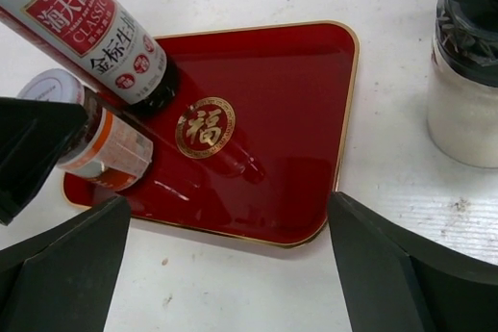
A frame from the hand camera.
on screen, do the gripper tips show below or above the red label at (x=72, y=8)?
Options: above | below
below
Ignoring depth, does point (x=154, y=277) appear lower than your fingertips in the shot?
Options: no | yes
yes
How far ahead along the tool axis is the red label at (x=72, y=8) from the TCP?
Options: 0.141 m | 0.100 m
0.141 m
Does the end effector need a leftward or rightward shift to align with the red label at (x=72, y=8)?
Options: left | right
left
